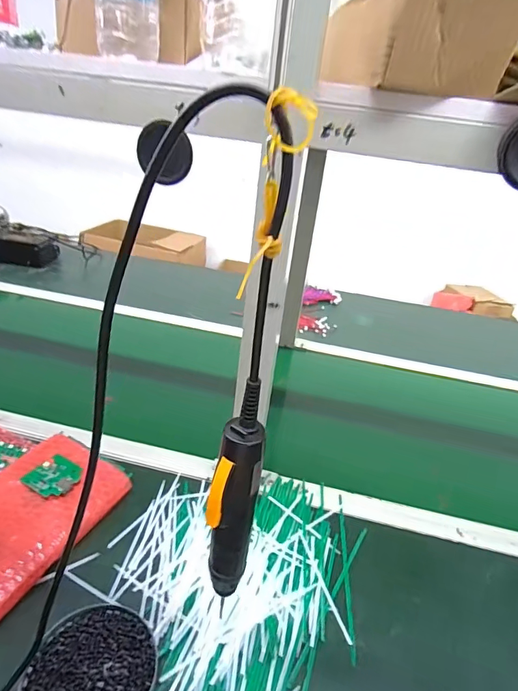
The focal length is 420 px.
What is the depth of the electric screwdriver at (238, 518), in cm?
33.1
